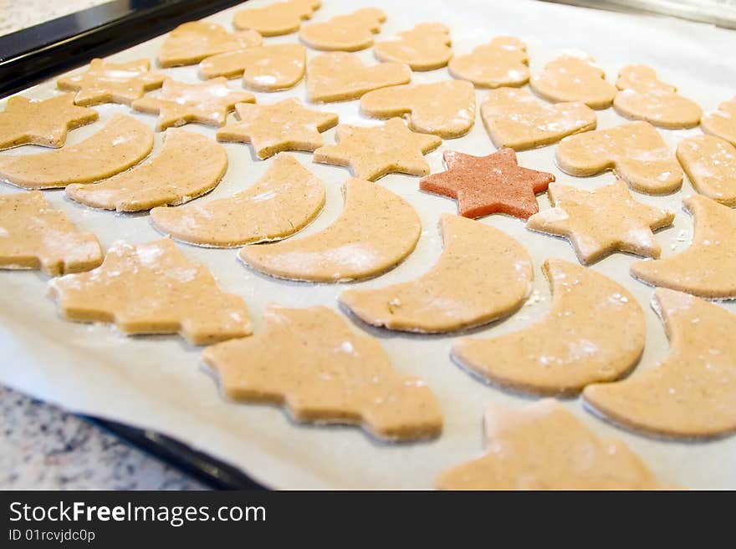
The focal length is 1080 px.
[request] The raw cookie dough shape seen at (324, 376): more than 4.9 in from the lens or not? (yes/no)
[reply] Yes.
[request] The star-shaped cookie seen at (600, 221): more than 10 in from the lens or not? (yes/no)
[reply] Yes.
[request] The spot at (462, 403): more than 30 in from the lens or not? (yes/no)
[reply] No.
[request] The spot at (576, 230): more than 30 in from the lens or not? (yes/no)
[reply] No.
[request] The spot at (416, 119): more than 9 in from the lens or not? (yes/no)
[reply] Yes.
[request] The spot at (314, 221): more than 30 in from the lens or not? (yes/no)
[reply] No.
